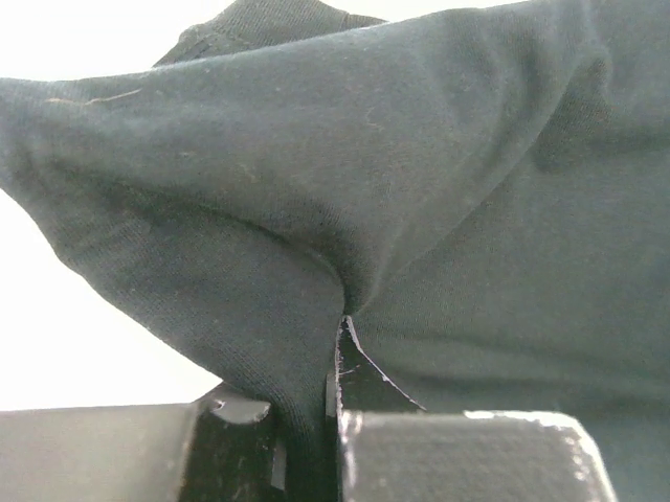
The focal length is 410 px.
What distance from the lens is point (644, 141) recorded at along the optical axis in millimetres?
157

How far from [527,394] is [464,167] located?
0.096 m

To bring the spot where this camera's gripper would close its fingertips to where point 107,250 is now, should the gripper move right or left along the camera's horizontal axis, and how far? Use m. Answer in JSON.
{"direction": "left", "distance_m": 0.043}

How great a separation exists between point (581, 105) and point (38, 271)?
20.8 centimetres

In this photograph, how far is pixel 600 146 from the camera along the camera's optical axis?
15.7 cm

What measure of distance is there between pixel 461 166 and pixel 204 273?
0.085 m

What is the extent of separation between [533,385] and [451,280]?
0.184ft

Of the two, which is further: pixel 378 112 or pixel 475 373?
pixel 475 373

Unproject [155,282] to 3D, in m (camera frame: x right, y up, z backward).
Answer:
(-0.040, -0.006, -0.087)

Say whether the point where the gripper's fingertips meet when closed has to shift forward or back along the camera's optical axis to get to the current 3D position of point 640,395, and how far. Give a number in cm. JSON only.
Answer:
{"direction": "forward", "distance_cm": 2.1}

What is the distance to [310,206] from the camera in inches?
3.86

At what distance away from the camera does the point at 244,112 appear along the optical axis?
0.310 ft

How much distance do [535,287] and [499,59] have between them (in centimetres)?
8.5

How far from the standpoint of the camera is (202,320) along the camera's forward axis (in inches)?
3.33

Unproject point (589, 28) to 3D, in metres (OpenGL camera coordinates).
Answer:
(0.087, 0.079, -0.142)

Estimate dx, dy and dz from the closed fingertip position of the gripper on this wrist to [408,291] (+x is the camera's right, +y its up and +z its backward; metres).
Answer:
(0.033, 0.011, -0.002)

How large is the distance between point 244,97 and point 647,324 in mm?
177

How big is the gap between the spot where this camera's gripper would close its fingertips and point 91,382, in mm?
96

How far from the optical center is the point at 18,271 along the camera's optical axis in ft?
0.476

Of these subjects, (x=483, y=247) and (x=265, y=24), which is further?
(x=483, y=247)

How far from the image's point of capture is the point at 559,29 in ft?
0.450

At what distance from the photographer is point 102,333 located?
0.508ft

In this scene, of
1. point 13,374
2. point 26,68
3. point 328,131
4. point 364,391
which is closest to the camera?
point 364,391

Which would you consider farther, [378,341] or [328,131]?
[378,341]

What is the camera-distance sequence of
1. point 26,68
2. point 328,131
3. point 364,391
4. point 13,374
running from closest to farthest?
point 364,391 < point 328,131 < point 26,68 < point 13,374

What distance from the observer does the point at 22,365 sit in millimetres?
156

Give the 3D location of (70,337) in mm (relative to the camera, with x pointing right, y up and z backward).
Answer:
(-104, -32, -154)
